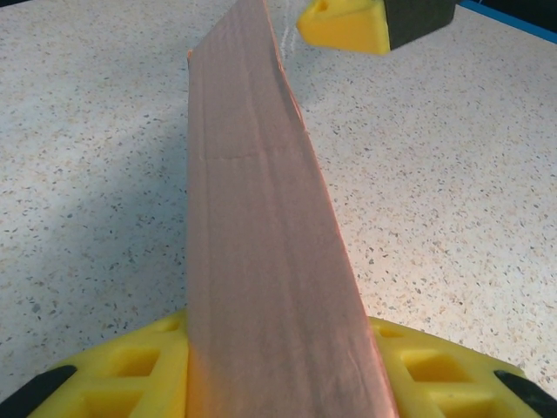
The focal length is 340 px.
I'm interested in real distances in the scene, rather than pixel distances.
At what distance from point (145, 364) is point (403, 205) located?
228 millimetres

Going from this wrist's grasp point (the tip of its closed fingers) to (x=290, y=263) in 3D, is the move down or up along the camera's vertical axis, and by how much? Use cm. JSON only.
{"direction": "up", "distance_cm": 2.3}

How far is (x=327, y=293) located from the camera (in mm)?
63

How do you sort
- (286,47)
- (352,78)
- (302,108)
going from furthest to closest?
(286,47) > (352,78) > (302,108)

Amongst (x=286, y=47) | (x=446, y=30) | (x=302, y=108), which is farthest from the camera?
(x=446, y=30)

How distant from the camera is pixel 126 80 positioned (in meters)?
0.318

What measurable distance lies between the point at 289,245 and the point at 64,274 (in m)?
0.186

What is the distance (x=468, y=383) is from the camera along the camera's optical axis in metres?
0.058

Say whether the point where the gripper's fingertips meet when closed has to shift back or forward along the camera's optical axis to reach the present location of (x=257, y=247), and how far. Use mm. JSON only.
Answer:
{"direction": "back", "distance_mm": 18}

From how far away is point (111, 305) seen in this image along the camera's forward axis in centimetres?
19.3

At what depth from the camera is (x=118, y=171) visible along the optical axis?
251 mm

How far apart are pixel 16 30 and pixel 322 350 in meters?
0.453

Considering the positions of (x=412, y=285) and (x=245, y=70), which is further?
(x=412, y=285)

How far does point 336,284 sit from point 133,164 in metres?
0.234

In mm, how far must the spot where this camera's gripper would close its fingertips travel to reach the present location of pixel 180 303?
122

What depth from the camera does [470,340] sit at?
201mm

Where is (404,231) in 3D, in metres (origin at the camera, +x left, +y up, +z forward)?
(-0.091, -0.016, 0.245)

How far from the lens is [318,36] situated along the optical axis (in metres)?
0.146

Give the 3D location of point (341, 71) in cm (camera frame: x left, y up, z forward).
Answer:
(-6.8, 14.8, 36.6)

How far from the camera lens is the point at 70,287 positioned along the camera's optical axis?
196 millimetres

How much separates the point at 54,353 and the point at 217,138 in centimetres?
15.6

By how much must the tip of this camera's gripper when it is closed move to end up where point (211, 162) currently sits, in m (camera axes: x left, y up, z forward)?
(0.020, 0.048, 0.005)

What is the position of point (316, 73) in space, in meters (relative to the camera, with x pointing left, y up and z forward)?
(-0.040, 0.143, 0.358)

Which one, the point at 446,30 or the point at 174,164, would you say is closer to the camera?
the point at 174,164

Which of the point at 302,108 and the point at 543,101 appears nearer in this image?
the point at 302,108

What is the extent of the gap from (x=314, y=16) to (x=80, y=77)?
0.268 meters

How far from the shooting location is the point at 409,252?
234 millimetres
